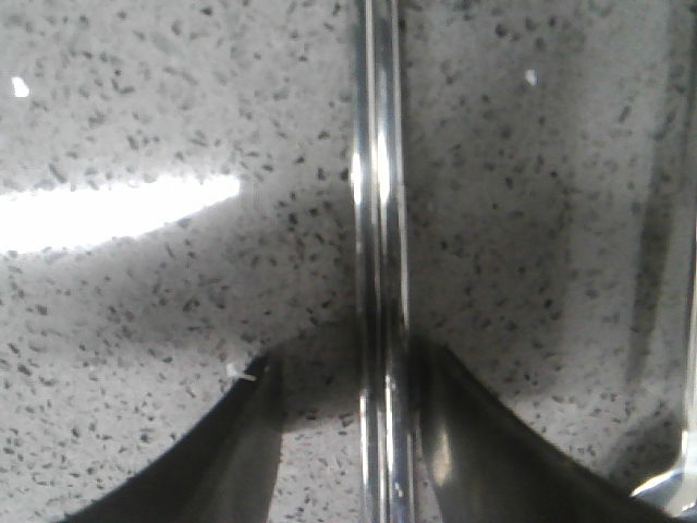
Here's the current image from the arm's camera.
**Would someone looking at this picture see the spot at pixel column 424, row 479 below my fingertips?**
yes

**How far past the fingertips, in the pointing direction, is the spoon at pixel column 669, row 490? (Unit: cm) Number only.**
1.3

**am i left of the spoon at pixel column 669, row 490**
yes

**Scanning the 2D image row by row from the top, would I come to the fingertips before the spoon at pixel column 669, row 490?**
yes

